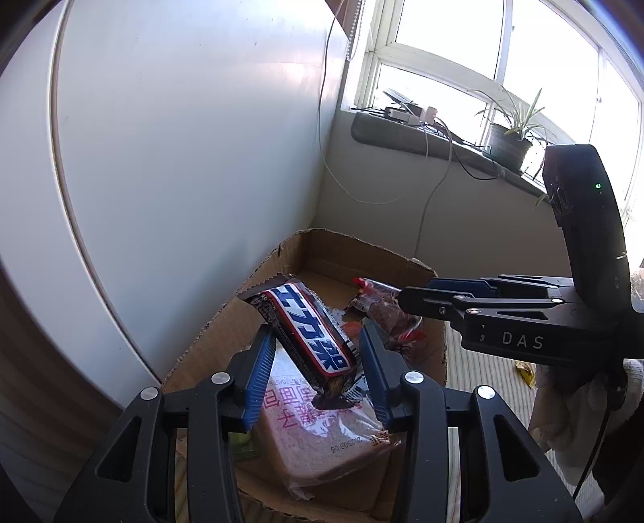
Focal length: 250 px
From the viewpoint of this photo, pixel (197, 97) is 5 inches away.
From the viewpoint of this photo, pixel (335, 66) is 15 inches away.
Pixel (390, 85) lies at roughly 40 inches from the camera.
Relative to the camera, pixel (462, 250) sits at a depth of 25 inches.
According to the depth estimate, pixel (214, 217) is 8 inches from the camera.
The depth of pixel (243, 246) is 11 inches.
